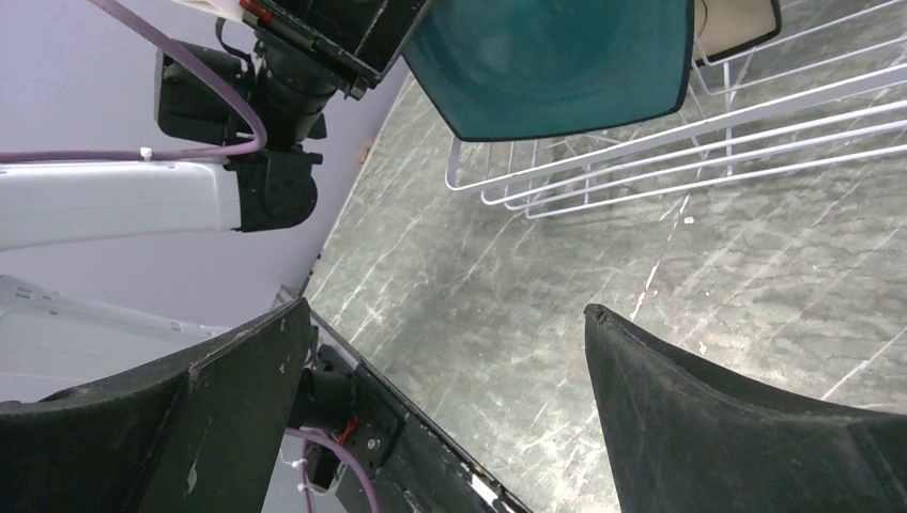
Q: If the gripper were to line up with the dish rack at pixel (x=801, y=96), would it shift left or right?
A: right
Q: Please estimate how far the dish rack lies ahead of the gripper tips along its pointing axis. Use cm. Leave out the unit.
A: 12.2
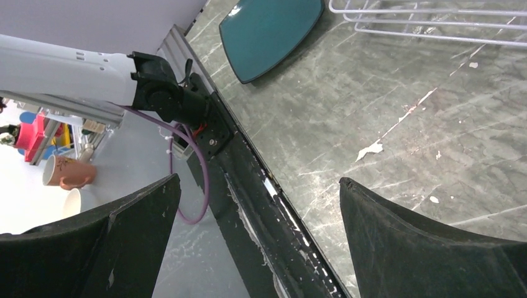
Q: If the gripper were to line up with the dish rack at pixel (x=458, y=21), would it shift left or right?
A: right
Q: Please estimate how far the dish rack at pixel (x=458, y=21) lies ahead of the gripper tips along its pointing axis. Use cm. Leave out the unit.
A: 20.9
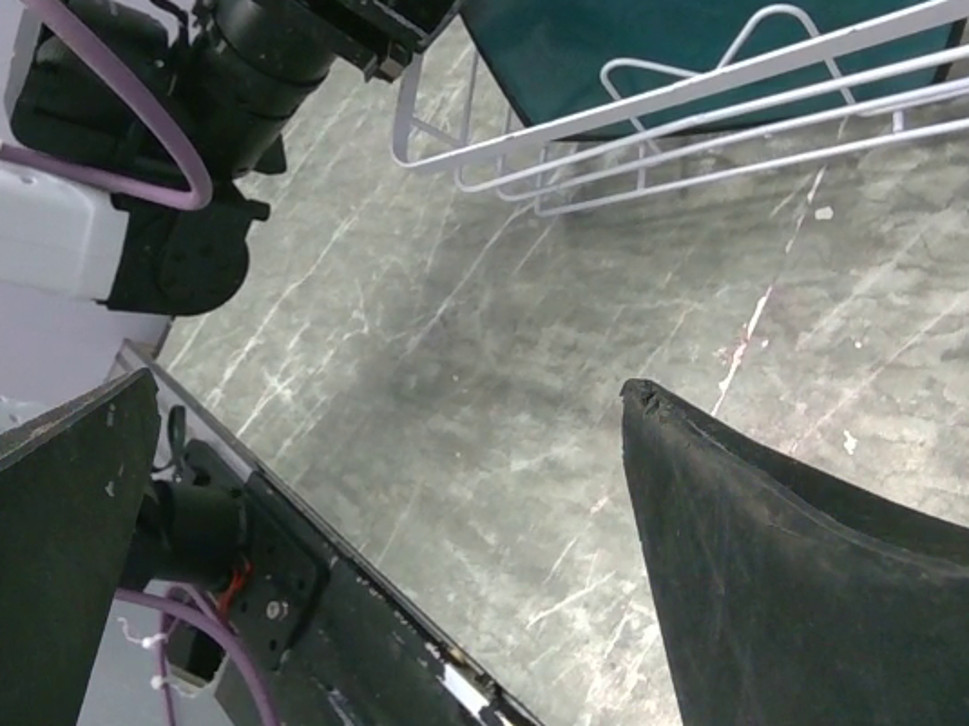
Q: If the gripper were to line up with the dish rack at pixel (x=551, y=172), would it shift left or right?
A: right
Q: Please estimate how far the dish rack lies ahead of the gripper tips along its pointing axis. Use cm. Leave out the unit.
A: 26.2
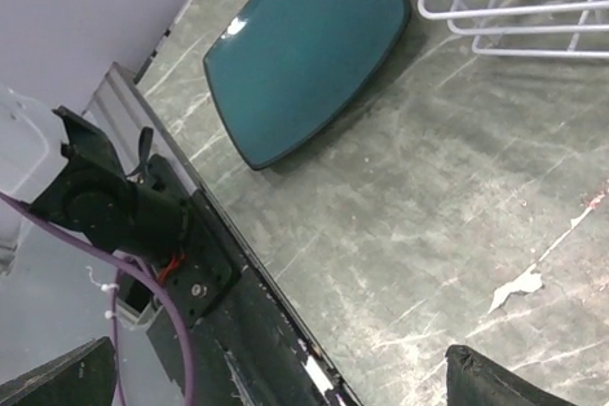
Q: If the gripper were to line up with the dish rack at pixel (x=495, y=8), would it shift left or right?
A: right
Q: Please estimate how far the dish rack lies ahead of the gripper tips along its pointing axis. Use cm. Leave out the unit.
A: 30.1
